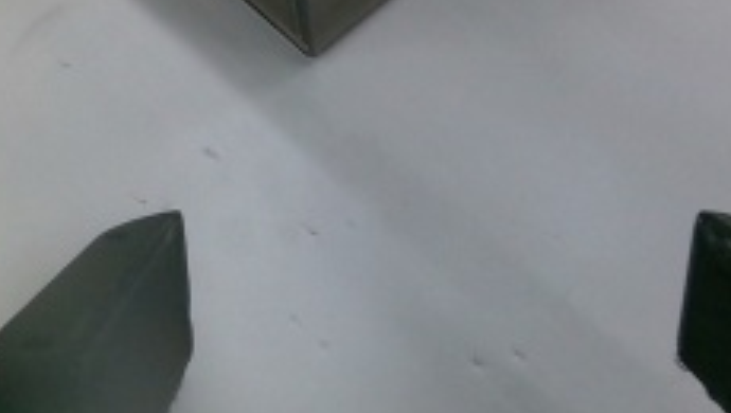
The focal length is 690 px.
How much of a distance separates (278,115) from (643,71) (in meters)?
0.105

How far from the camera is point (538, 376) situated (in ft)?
0.547

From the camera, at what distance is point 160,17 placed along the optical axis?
0.680 feet

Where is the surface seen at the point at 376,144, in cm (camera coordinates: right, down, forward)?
(0.3, -1.7, 19.0)

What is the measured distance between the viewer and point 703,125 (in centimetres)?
18.9

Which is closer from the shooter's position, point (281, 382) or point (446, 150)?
point (281, 382)

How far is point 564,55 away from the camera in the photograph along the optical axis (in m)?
0.199

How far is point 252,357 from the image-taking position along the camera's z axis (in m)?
0.170

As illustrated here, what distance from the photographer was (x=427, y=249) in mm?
179

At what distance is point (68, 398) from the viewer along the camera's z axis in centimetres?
6.6

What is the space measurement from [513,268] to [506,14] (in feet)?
0.256

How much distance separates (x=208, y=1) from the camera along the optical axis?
20.9 cm

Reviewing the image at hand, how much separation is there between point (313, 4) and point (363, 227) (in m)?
0.058

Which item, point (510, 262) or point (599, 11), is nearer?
point (510, 262)

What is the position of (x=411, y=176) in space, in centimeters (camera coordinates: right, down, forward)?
(1.3, -0.8, 18.6)

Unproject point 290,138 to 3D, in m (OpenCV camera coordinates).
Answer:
(-0.021, -0.019, 0.192)

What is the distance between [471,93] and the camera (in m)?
0.195

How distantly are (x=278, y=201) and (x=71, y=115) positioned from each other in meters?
0.066

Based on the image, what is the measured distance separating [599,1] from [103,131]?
149mm

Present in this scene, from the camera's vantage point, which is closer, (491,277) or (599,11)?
(491,277)

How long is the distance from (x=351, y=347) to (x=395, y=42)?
0.292ft
